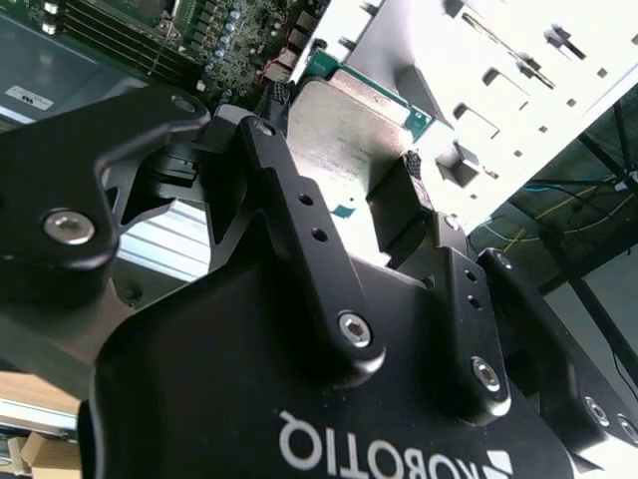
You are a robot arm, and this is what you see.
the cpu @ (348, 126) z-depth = 5.7 in
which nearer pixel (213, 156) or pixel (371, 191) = pixel (213, 156)
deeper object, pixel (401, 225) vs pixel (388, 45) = pixel (388, 45)
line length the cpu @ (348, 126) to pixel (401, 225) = 1.6 in
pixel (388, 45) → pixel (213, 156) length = 14.7 in
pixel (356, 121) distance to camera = 5.7 in
